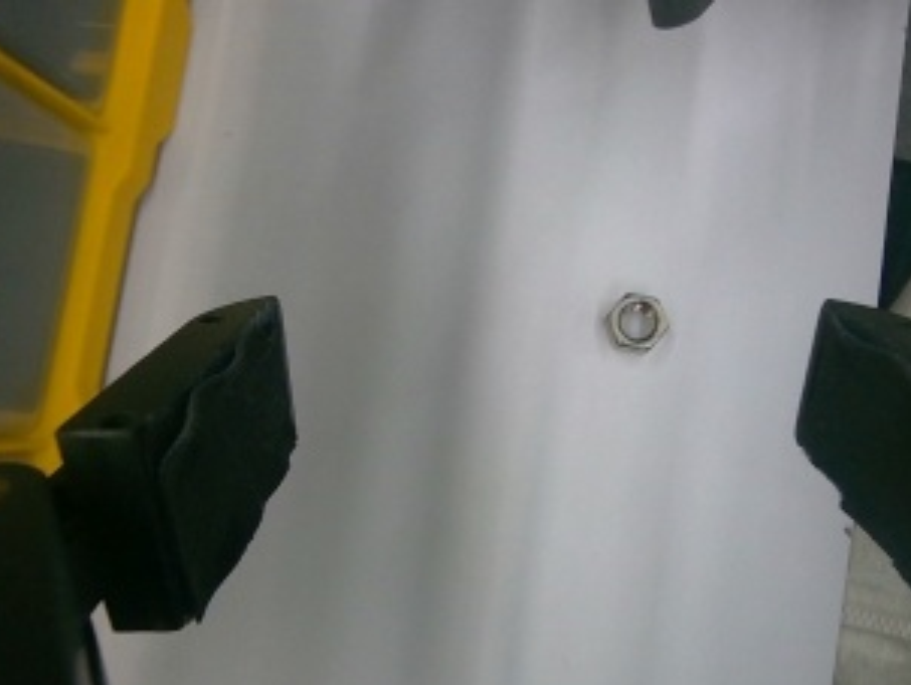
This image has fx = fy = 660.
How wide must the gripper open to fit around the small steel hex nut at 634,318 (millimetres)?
22 mm
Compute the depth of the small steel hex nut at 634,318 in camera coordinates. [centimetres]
25.9 cm
